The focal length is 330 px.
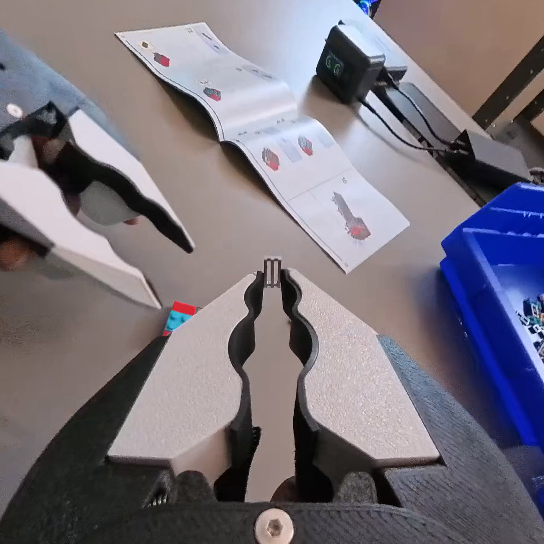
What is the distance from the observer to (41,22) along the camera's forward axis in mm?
376

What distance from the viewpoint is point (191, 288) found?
0.257m

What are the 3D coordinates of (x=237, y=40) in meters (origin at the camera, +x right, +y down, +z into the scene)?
(-0.046, -0.311, 0.483)

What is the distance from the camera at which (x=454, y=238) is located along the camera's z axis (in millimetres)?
318

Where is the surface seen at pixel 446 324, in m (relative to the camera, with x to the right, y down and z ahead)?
(0.172, 0.053, 0.316)

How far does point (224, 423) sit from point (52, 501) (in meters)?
0.032

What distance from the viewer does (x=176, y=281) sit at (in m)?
0.256

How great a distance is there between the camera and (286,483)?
19.9 cm

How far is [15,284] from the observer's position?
8.69 inches

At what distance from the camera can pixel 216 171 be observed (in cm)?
33.5

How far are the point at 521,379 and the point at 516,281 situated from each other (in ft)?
0.554

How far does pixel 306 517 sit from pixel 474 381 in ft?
1.002

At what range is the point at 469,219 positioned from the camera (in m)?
0.306

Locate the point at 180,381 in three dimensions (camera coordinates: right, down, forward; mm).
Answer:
(-23, 27, 78)

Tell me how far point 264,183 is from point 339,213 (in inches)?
3.31

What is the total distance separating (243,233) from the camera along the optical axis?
303 mm
